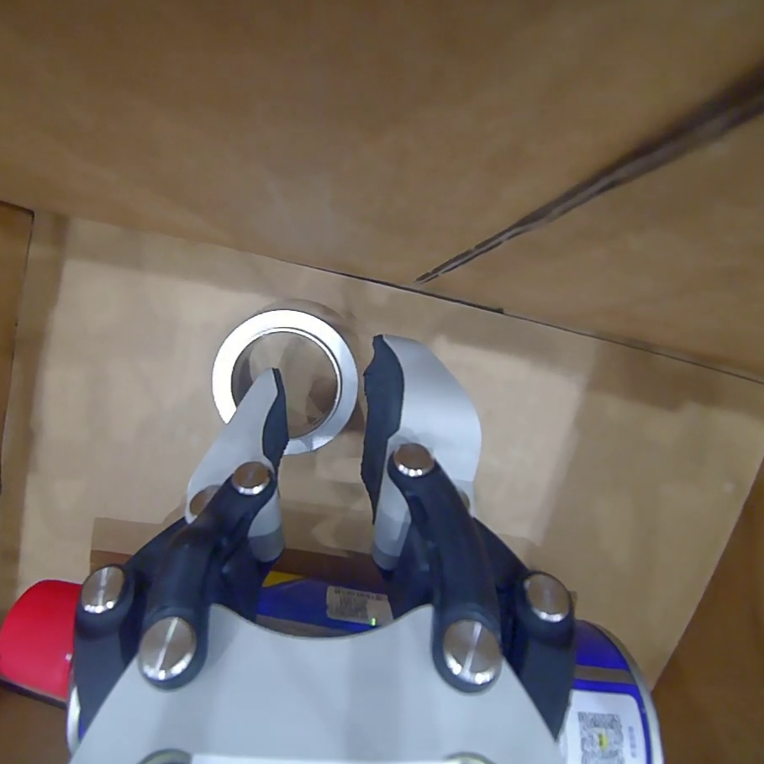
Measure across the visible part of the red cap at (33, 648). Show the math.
Actual size ≈ 3.3 cm
Endpoints: (29, 690), (42, 581)
Size in the image = √((42 − 29)² + (690 − 581)²) = 110 px
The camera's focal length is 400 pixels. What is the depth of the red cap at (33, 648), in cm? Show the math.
Depth = focal length × actual size / size in the image = 400 × 3.3 / 110 = 12.0 cm
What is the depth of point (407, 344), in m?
0.111
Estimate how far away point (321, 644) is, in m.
0.060
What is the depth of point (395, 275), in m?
0.115
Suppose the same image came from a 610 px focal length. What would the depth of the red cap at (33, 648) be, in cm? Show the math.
Depth = focal length × actual size / size in the image = 610 × 3.3 / 110 = 18.3 cm
